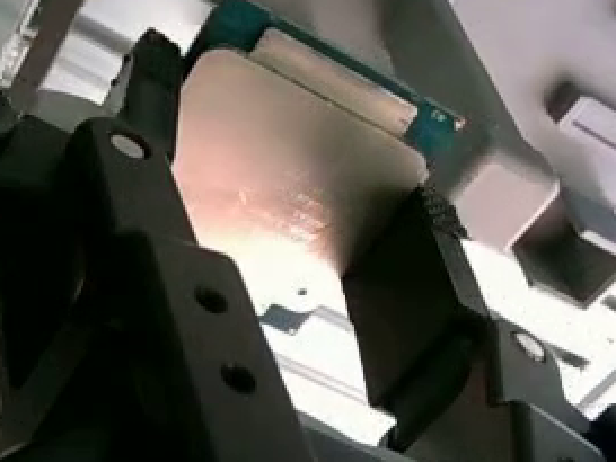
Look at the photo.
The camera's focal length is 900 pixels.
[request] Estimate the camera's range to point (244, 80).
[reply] 136mm
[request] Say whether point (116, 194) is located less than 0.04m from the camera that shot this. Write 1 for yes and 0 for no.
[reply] 0
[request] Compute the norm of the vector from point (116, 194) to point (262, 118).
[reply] 47mm
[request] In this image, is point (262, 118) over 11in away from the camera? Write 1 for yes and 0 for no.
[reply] 0
